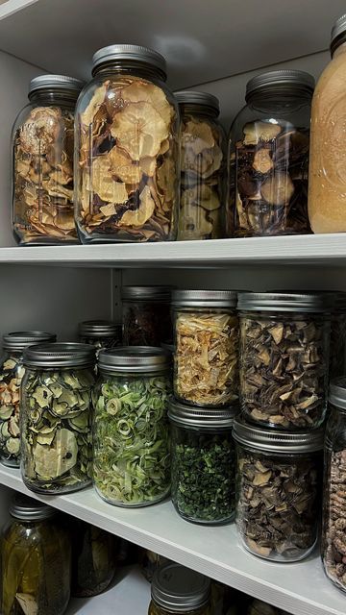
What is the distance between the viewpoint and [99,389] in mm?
771

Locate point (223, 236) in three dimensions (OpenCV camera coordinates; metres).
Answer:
(0.08, -0.12, 0.80)

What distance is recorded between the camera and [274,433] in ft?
1.98

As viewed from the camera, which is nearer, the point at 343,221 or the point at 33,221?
the point at 343,221

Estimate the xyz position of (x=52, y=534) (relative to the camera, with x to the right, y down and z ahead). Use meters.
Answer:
(-0.23, 0.42, 0.91)

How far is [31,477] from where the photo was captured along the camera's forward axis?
778mm

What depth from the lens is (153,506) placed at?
752mm

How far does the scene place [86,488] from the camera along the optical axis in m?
0.80

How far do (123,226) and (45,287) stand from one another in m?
0.41

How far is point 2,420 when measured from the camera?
2.91 ft

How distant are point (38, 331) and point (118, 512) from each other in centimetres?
44

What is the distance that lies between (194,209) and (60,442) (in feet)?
1.40

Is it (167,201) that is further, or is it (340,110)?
(167,201)

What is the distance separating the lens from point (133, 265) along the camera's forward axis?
38.2 inches

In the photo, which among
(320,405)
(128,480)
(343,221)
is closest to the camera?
(343,221)

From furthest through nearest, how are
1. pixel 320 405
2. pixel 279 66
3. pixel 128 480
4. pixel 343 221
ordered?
pixel 279 66, pixel 128 480, pixel 320 405, pixel 343 221

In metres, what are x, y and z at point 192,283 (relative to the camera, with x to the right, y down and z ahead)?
(0.04, -0.05, 1.07)

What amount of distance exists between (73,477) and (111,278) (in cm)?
52

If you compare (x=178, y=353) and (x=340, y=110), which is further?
(x=178, y=353)

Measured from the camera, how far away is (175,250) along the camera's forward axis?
2.02 feet

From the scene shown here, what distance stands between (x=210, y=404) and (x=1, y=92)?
69cm

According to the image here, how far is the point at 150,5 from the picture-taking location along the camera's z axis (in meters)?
0.72

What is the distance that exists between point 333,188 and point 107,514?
0.55 metres
